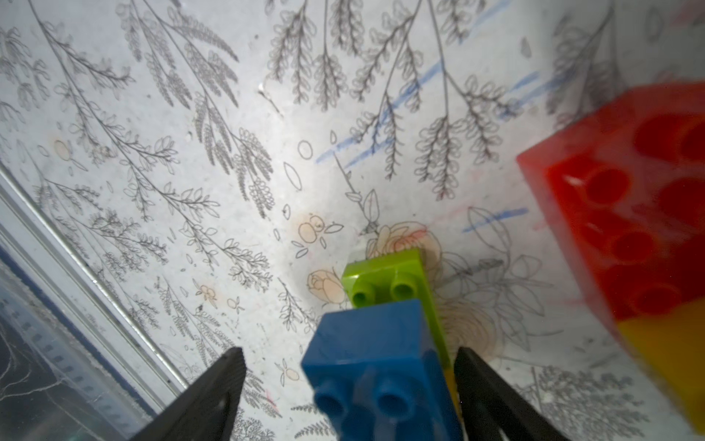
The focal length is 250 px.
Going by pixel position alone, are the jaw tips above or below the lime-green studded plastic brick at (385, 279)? Below
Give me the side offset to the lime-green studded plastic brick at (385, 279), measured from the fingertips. Right: 1.3 cm
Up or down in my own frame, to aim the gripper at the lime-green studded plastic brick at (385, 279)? Up
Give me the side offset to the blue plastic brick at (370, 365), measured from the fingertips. Right: 0.5 cm
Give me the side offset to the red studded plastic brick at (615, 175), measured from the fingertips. Right: 5.8 cm
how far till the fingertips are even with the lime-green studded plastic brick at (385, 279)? 1.1 cm
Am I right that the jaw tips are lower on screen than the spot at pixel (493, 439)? No
